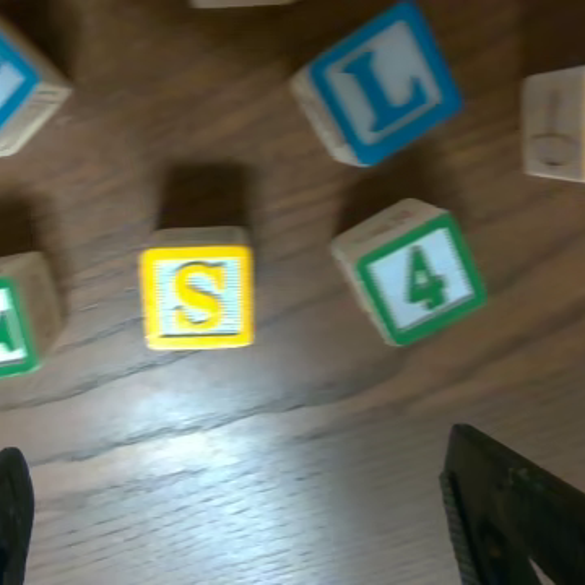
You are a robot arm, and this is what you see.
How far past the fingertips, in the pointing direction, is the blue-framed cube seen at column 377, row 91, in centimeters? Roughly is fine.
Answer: roughly 7 centimeters
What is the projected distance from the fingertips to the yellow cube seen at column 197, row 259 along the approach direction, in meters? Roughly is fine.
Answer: roughly 0.06 meters
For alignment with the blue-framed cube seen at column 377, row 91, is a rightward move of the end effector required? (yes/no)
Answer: yes
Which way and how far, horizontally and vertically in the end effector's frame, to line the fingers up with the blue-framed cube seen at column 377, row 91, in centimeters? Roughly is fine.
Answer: right: 4 centimeters; up: 6 centimeters
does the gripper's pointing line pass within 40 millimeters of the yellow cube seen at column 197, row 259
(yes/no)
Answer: yes
